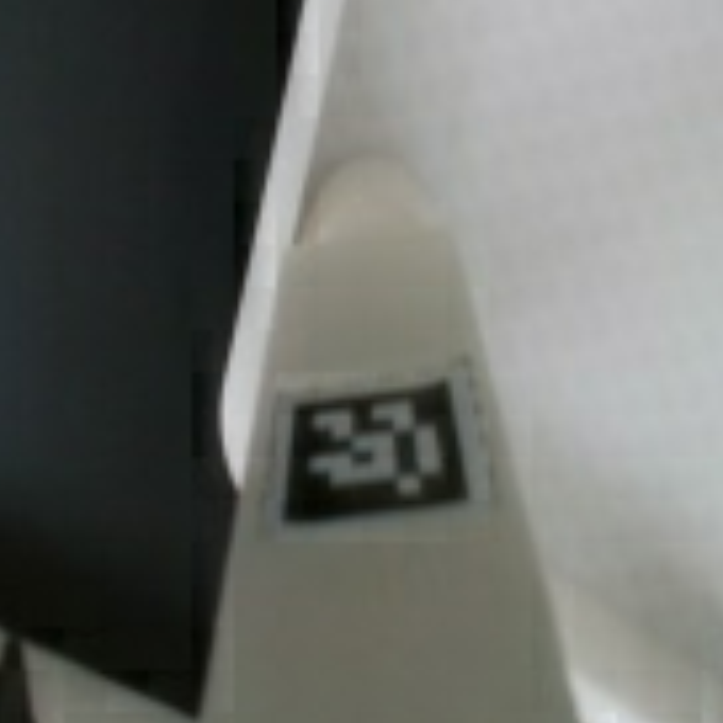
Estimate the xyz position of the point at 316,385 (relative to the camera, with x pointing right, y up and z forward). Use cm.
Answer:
(-0.6, -0.2, 11.6)

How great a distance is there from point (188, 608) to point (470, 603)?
0.130 meters

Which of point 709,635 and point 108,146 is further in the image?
point 709,635

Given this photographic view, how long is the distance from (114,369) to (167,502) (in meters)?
0.021

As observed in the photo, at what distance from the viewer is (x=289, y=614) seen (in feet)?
0.275

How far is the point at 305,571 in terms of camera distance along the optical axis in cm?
8.8

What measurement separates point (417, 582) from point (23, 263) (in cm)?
13.0

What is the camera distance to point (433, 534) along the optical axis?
0.297 ft

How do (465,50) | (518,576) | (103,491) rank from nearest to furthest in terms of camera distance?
(518,576) < (465,50) < (103,491)

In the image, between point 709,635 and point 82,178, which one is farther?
point 709,635

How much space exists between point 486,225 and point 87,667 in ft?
0.367

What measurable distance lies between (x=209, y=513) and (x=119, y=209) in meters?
0.045

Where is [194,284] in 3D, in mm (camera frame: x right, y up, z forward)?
(-37, 10, 185)

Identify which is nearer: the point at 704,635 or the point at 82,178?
the point at 82,178

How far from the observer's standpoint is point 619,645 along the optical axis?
195mm

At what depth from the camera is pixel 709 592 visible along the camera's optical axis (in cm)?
19.8

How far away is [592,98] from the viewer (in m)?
0.176

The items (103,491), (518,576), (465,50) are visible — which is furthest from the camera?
(103,491)

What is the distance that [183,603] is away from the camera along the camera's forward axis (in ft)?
0.656

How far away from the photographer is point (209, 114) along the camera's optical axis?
17.8cm

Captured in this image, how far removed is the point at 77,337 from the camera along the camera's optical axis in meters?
0.187

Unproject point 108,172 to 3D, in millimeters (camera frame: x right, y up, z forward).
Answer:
(-55, 23, 180)

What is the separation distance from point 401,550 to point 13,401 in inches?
5.19
